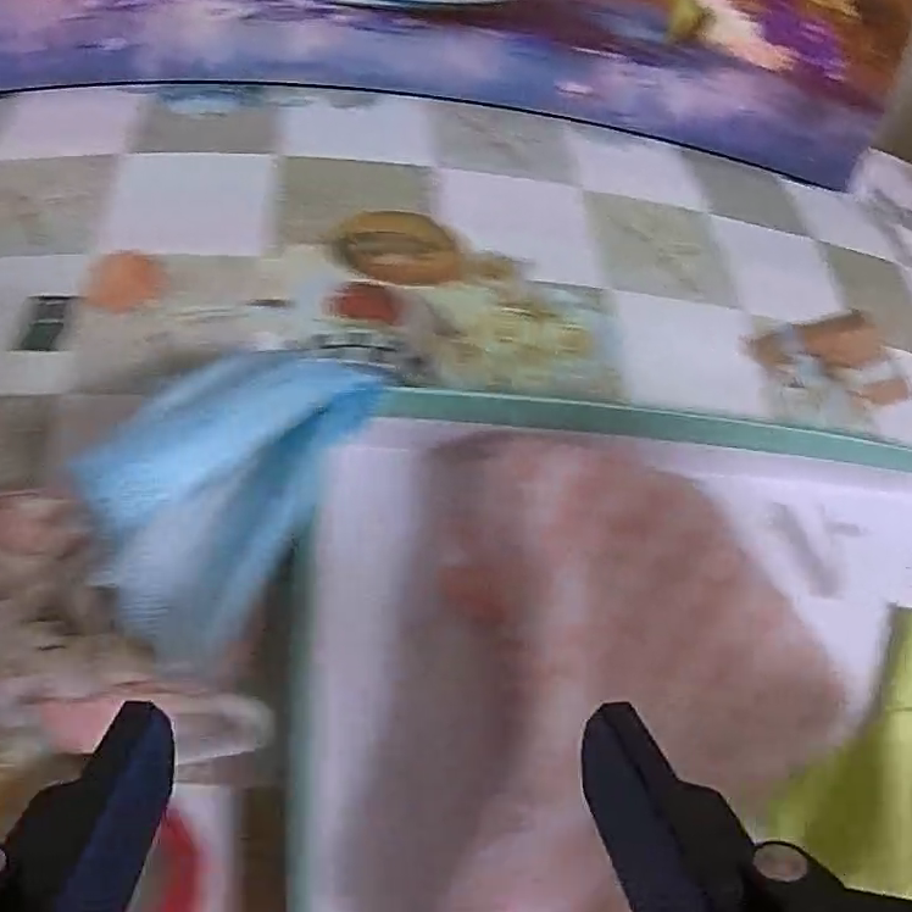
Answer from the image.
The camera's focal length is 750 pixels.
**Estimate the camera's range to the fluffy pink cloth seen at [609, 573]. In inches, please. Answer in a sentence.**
It's roughly 8.1 inches from the lens.

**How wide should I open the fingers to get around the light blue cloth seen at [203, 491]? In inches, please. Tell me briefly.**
The light blue cloth seen at [203, 491]: about 1.9 inches.

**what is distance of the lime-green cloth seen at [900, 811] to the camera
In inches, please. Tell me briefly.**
Looks like 7.5 inches.

